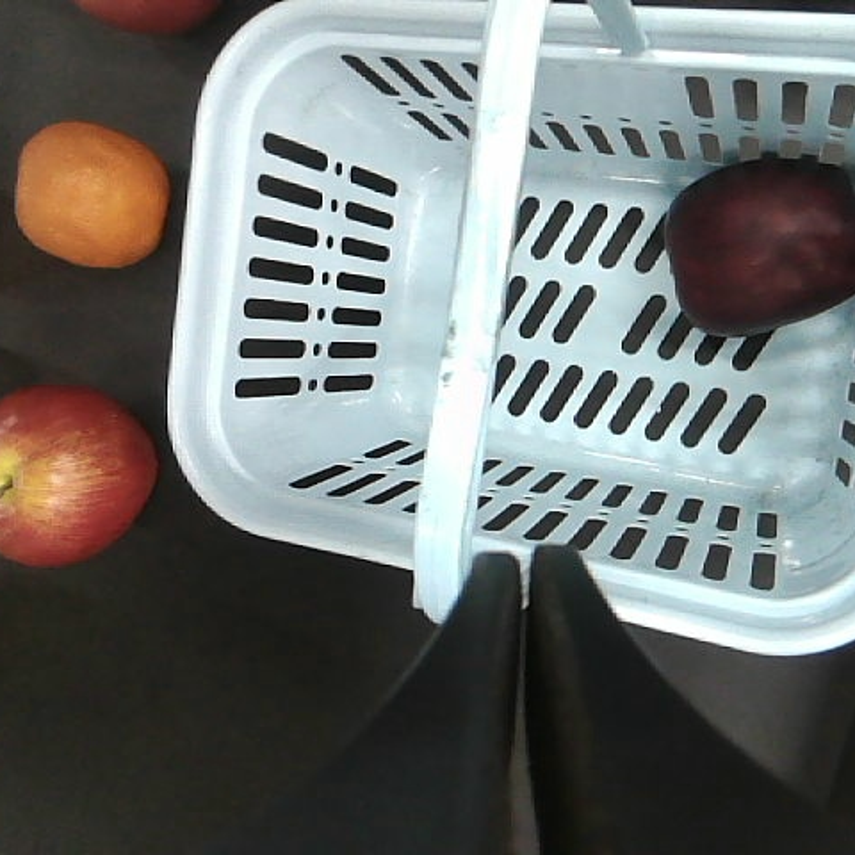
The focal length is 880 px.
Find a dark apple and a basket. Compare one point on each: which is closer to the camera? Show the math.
Dark apple: at (768, 241), depth ≈ 33.9 cm
Basket: at (376, 405), depth ≈ 44.5 cm
Compare the depths: 33.9 < 44.5
Closer: dark apple
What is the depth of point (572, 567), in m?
0.109
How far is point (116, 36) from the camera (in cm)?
50.8
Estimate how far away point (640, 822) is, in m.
0.061
